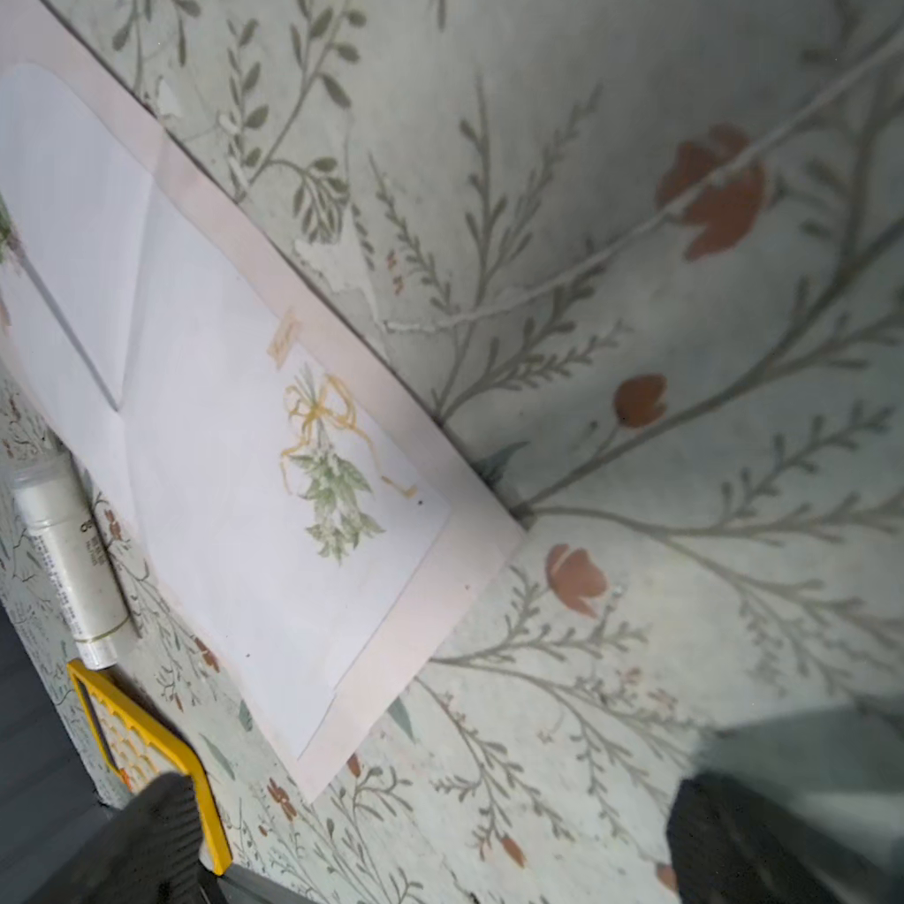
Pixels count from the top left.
Question: When the gripper slides sideways to push the yellow calculator at pixel 142,739, which side of the gripper trails, left or right, from the camera's view?
Answer: right

Question: Swiping the white glue stick at pixel 74,557 toward the gripper: left or right, from the camera's view?
Answer: right

Question: If someone slid the yellow calculator at pixel 142,739 farther out on the gripper's same side, would it move left or right as seen by the camera?
Answer: left

